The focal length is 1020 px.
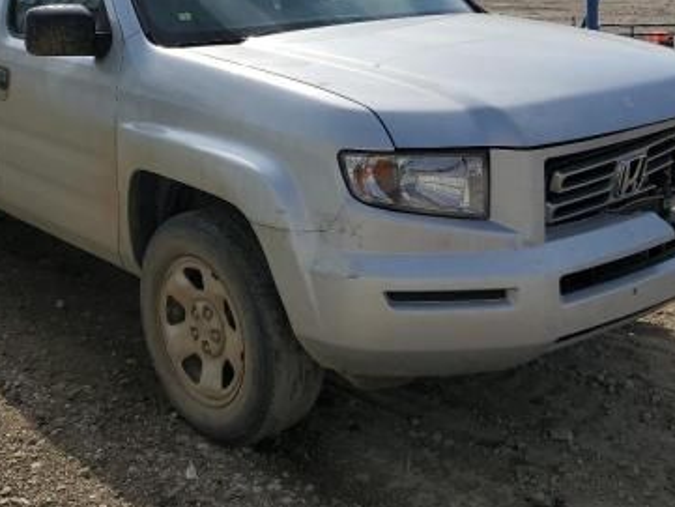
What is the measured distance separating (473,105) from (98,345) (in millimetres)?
2351

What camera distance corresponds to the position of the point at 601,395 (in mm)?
4083

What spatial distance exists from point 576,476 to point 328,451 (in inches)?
34.0

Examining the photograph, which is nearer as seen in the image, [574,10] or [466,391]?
[466,391]

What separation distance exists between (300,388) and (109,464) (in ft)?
2.50

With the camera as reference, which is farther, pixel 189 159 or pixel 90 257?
pixel 90 257

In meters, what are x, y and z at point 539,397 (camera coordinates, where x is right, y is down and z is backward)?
(0.79, 0.56, -4.08)

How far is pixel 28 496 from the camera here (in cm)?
342

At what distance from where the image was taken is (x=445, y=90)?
3.10m

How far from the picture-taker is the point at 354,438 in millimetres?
3824

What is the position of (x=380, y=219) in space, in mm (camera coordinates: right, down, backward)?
(124, -99, -2982)

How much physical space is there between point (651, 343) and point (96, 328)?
8.27ft

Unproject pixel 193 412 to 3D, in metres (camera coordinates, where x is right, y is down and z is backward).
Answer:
(-0.53, 0.59, -3.77)

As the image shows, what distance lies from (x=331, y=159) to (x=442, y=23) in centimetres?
139

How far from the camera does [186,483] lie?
138 inches

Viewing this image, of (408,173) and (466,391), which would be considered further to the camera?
(466,391)

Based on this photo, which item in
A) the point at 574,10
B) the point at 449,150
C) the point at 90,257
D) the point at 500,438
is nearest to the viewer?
the point at 449,150

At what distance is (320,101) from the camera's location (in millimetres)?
3053

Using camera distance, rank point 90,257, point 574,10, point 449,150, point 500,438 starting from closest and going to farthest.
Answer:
point 449,150
point 500,438
point 90,257
point 574,10

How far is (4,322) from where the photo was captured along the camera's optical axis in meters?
4.88

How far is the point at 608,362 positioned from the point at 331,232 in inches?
72.3

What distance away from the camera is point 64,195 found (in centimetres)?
421

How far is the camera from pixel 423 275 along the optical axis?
299 cm
